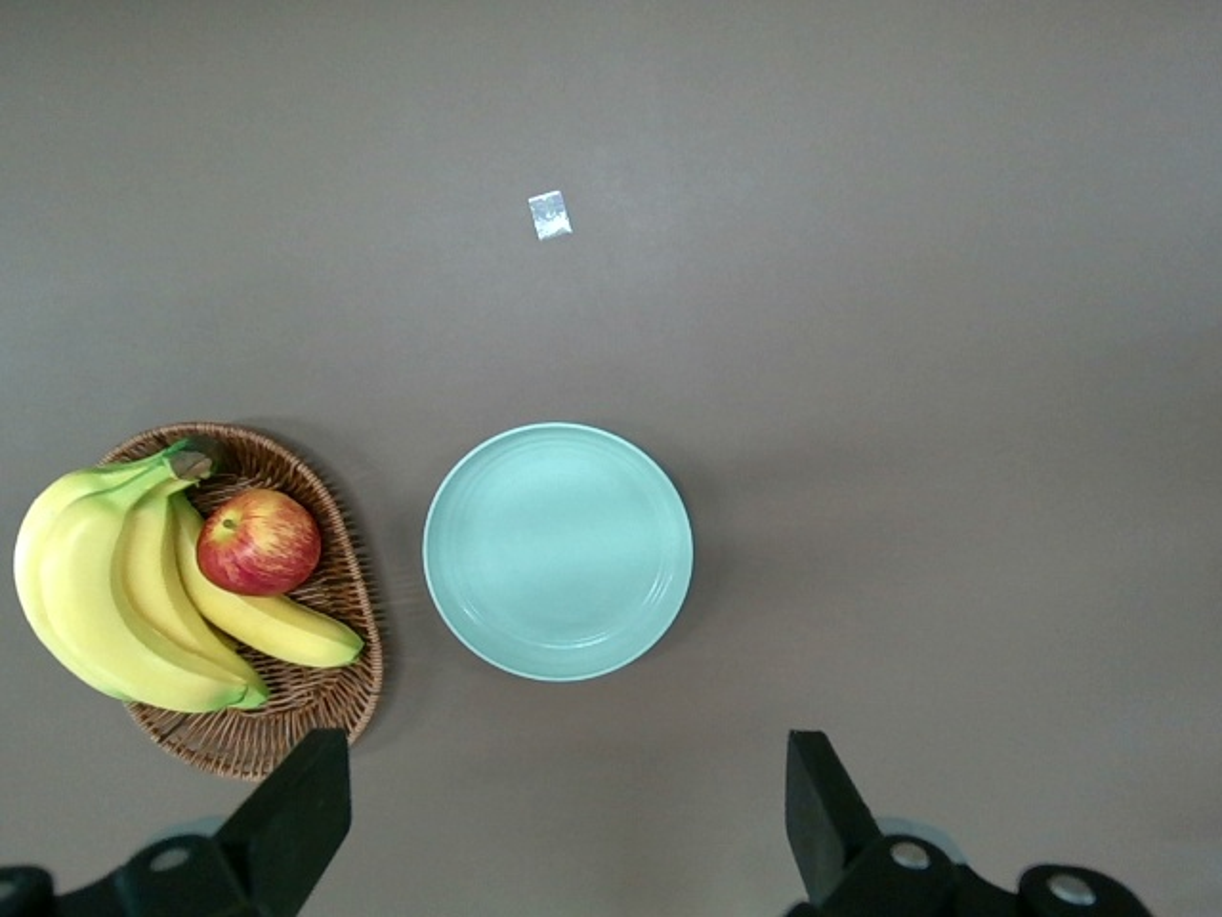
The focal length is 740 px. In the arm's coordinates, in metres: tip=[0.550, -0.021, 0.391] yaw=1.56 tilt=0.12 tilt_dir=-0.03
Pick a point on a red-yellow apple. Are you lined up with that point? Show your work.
Red-yellow apple: at (260, 543)
Where the gripper would land: (604, 443)
Error right in the picture ≈ -0.227 m
Error up in the picture ≈ -0.050 m
Picture right, in the arm's axes = (cos(yaw), sin(yaw)) = (cos(1.56), sin(1.56)) = (0.011, 1.000)
Picture up, in the arm's axes = (-sin(yaw), cos(yaw)) = (-1.000, 0.011)
Move = error right × picture right + error up × picture up = -0.227 × (0.011, 1.000) + (-0.050) × (-1.000, 0.011) = (0.048, -0.228) m
New position = tip + move = (0.550, -0.021) + (0.048, -0.228) = (0.598, -0.249) m
Length of the move = √(0.048² + (-0.228)²) = 0.233 m
Lined up (within 0.02 m)? 0.233 ≥ 0.02, so no
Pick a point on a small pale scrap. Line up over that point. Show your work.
Small pale scrap: at (548, 211)
Where the gripper would land: (604, 443)
Error right in the picture ≈ -0.036 m
Error up in the picture ≈ 0.165 m
Picture right, in the arm's axes = (cos(yaw), sin(yaw)) = (cos(1.56), sin(1.56)) = (0.011, 1.000)
Picture up, in the arm's axes = (-sin(yaw), cos(yaw)) = (-1.000, 0.011)
Move = error right × picture right + error up × picture up = -0.036 × (0.011, 1.000) + 0.165 × (-1.000, 0.011) = (-0.165, -0.034) m
New position = tip + move = (0.550, -0.021) + (-0.165, -0.034) = (0.385, -0.055) m
Length of the move = √((-0.165)² + (-0.034)²) = 0.168 m
Lined up to begin with (within 0.02 m)? 0.168 ≥ 0.02, so no
